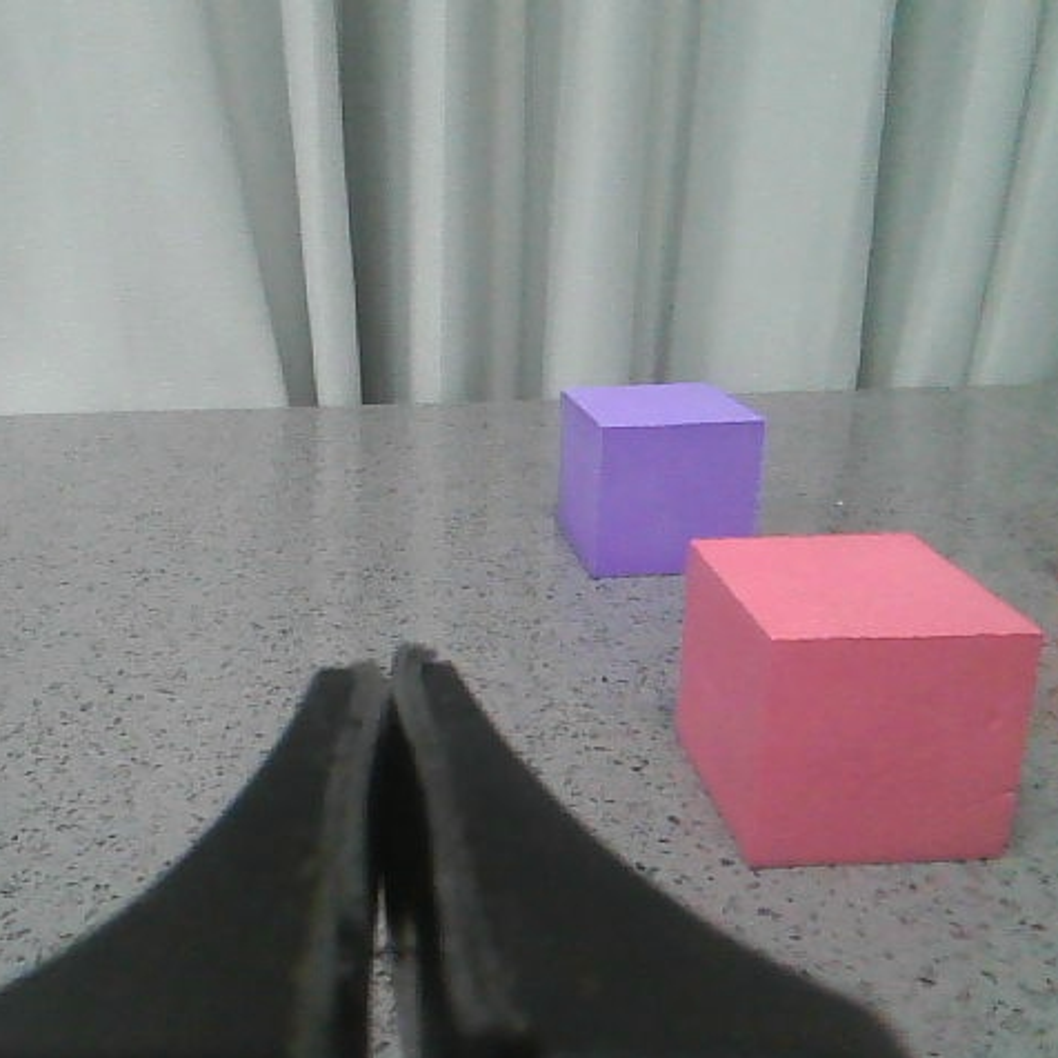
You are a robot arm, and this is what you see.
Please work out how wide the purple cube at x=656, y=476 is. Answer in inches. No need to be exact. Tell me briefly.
The width across the purple cube at x=656, y=476 works out to 3in.
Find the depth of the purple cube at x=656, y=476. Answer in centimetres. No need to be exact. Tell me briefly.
From the lens, the purple cube at x=656, y=476 is about 40cm away.
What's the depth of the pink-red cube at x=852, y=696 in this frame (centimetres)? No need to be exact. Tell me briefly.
Seen from the camera, the pink-red cube at x=852, y=696 lies at a depth of 24cm.
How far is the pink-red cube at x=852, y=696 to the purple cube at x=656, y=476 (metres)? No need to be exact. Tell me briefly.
The straight-line distance between the pink-red cube at x=852, y=696 and the purple cube at x=656, y=476 is 0.17m.
